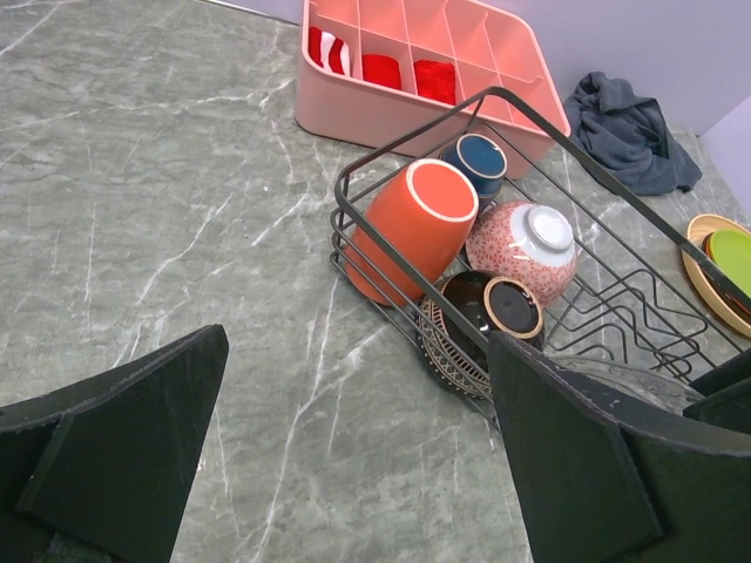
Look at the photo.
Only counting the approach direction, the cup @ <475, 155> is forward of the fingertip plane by 0.258 meters.
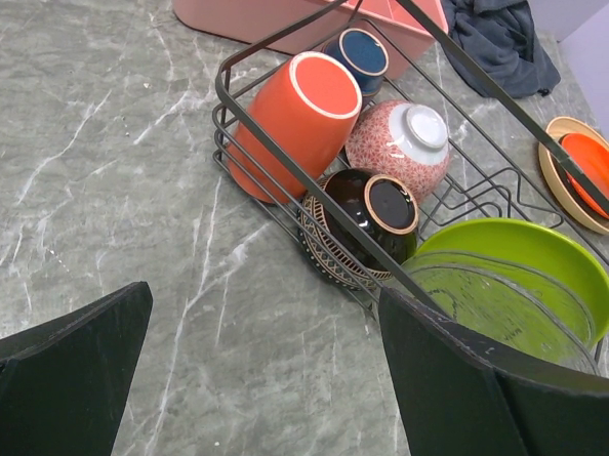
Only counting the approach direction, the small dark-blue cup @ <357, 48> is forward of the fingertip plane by 0.270 meters.
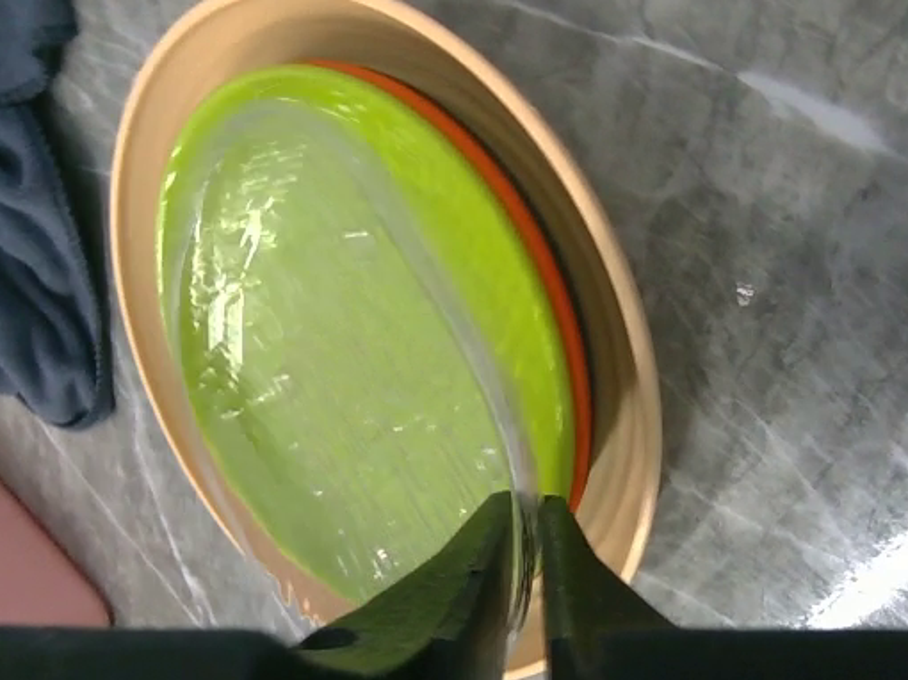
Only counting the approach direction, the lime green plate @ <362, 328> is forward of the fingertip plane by 0.038 meters.
